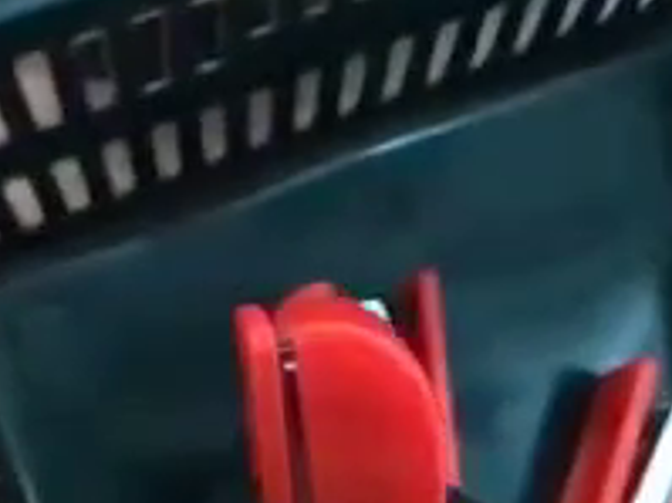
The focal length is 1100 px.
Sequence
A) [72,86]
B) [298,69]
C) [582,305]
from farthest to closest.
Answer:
1. [582,305]
2. [298,69]
3. [72,86]

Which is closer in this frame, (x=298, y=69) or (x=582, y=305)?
(x=298, y=69)

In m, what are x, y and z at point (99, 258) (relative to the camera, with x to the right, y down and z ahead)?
(-0.034, 0.001, 0.156)

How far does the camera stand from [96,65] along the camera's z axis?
0.124 m

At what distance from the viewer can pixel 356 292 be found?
16.2cm

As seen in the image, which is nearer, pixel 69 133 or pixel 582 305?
pixel 69 133

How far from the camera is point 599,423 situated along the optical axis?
0.503 ft

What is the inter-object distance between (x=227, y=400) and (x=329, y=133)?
0.041 m

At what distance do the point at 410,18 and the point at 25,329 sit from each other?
6.7 cm

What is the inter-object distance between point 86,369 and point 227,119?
0.040 m

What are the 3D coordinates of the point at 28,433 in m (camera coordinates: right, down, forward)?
(-0.043, 0.025, 0.148)

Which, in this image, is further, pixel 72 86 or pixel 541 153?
pixel 541 153

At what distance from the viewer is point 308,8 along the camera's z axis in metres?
0.133

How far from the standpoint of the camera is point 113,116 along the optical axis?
0.439 ft

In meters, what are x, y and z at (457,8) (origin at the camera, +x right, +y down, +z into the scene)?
(0.015, -0.031, 0.147)

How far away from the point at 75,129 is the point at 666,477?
0.292 feet

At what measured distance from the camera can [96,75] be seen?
126 mm

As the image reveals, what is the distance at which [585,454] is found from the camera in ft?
0.502

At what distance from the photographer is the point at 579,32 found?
167 millimetres

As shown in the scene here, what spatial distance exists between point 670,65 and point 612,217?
0.026 m

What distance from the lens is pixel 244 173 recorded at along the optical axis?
0.160 m

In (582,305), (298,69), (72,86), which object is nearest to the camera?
(72,86)
